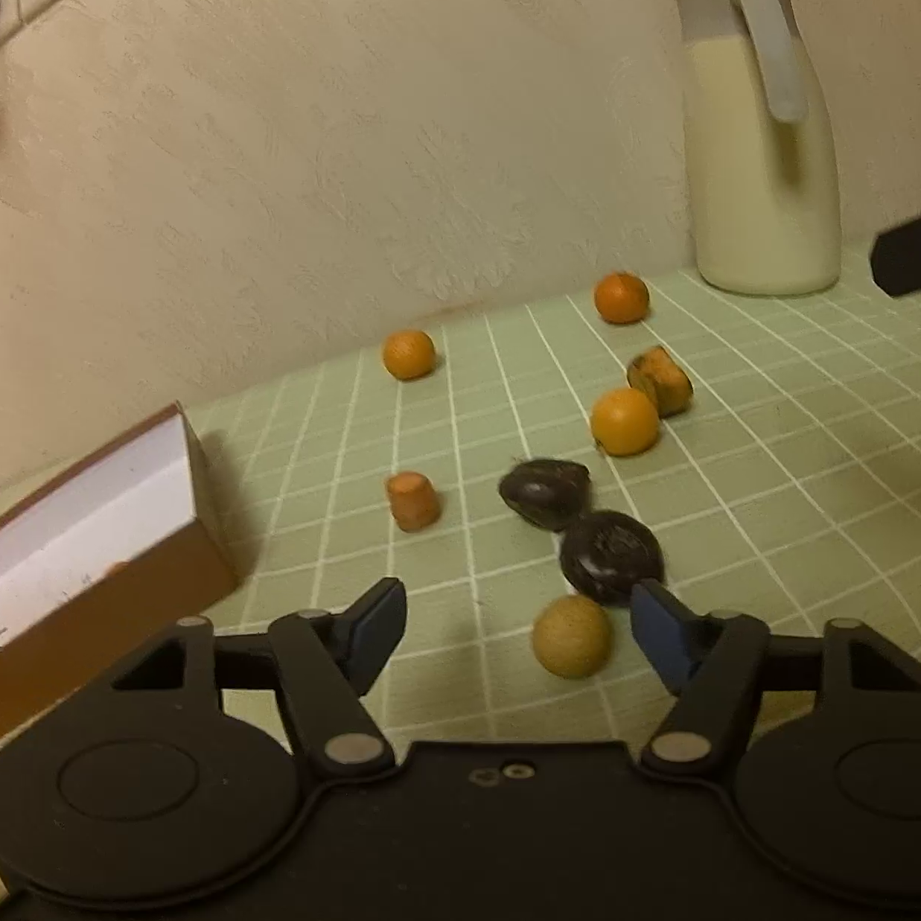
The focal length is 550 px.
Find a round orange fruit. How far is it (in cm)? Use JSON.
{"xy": [622, 415], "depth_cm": 26.4}
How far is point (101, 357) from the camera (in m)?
0.457
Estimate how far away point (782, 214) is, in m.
0.360
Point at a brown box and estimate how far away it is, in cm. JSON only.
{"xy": [129, 529], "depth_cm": 32.0}
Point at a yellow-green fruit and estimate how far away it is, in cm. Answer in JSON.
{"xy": [572, 630], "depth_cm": 17.2}
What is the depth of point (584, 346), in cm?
39.6
